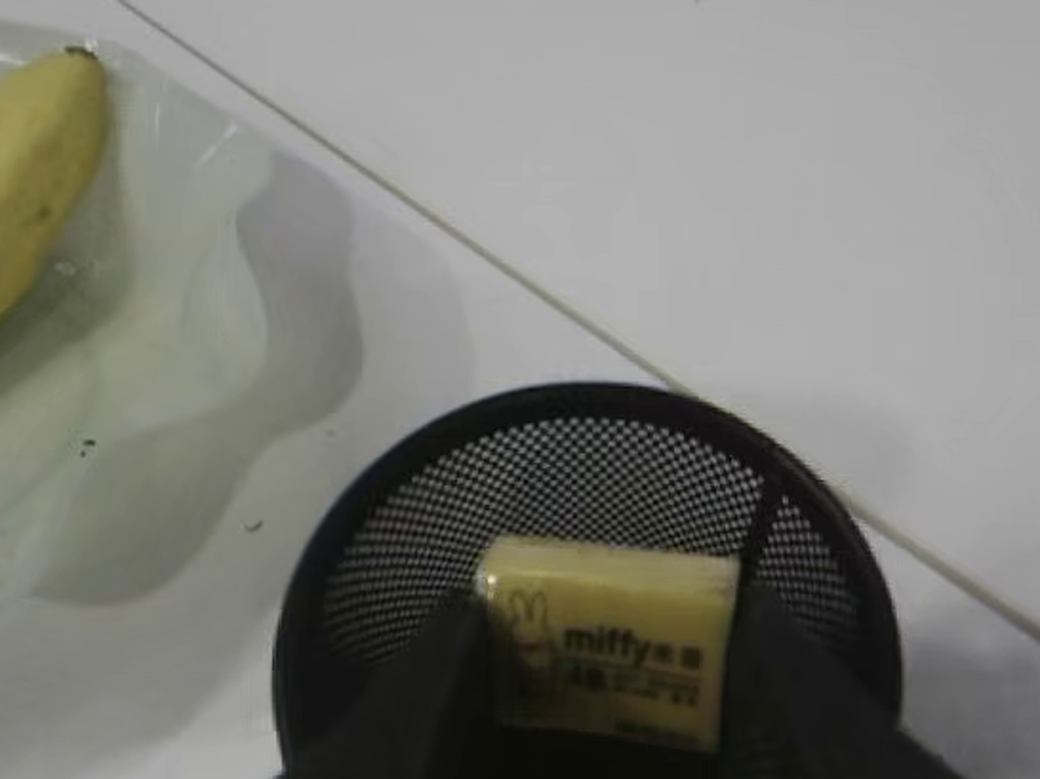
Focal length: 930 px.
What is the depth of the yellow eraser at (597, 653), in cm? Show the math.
Real span ≈ 2.3 cm
Edge pixels: (587, 732), (611, 547)
Span in pixels = √((611 − 587)² + (732 − 547)²) = 187 px
Distance = focal length × real span / span in pixels = 930 × 2.3 / 187 = 11.4 cm
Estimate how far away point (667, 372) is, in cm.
28.2
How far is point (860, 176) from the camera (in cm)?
33.2
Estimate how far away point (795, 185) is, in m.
0.33
